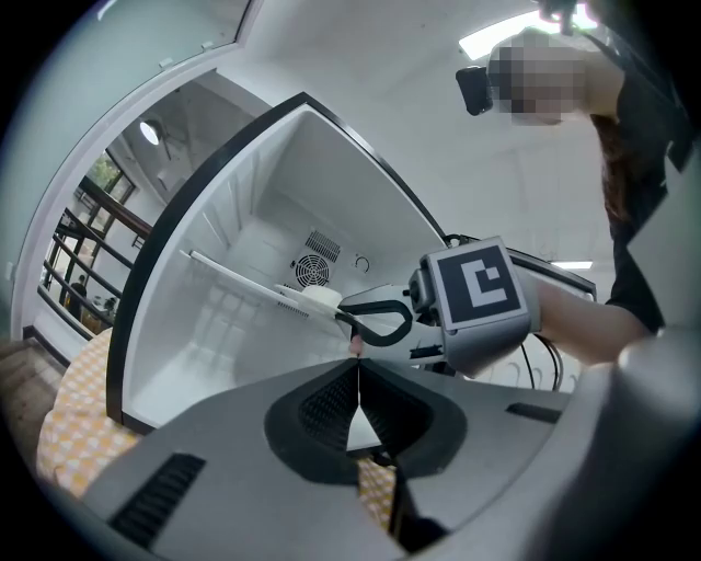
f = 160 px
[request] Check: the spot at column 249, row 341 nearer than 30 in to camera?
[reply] Yes
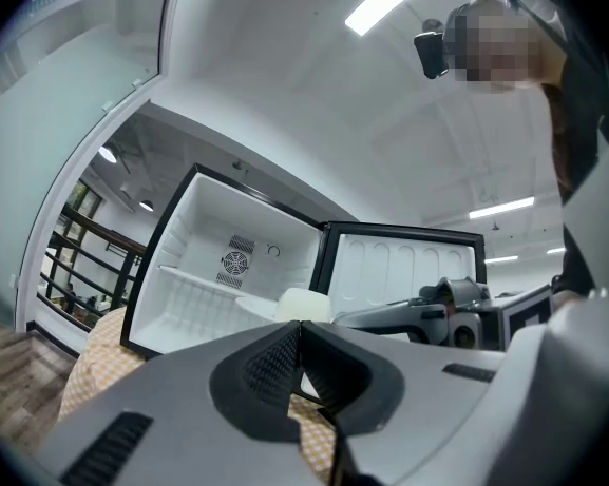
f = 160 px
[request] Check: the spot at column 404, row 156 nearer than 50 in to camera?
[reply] No
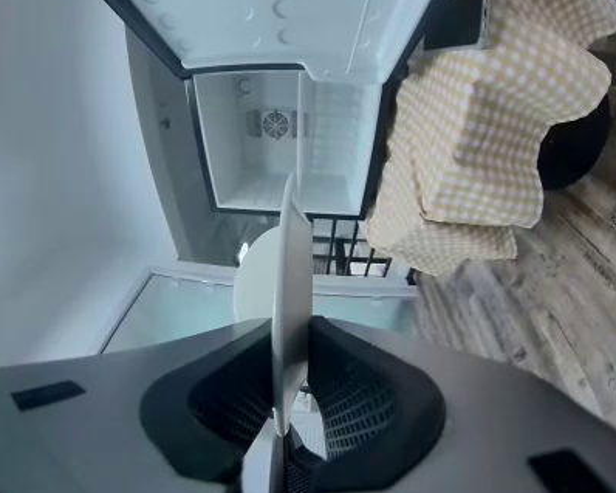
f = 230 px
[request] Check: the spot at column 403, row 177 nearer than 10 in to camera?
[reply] No
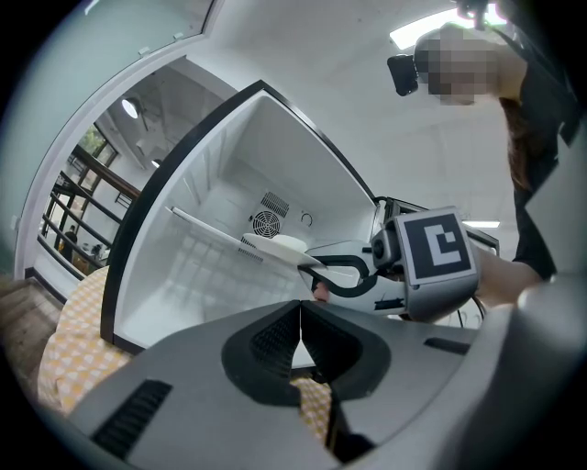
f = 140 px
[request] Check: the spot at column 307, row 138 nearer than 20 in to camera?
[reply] Yes
